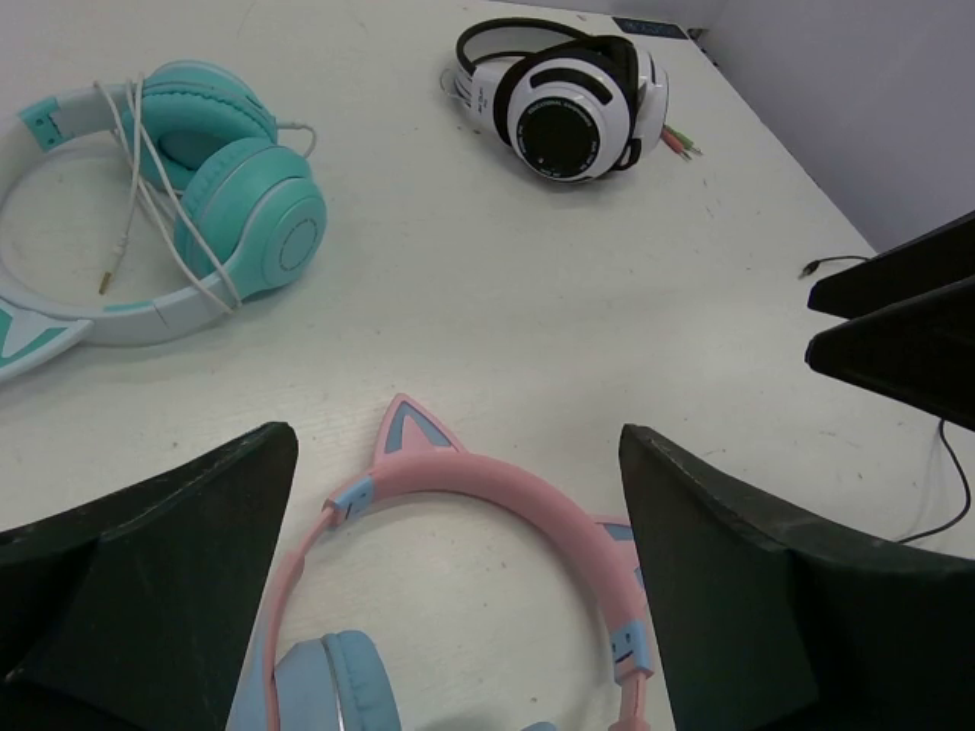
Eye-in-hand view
Question: How far is the pink headband located at (421, 457) from where the fingertips are?
Answer: 16.7 cm

Question: Can you tell which is nearer the fingertips, the light blue ear cup located at (198, 107) or the headphones located at (570, 98)?
Answer: The light blue ear cup

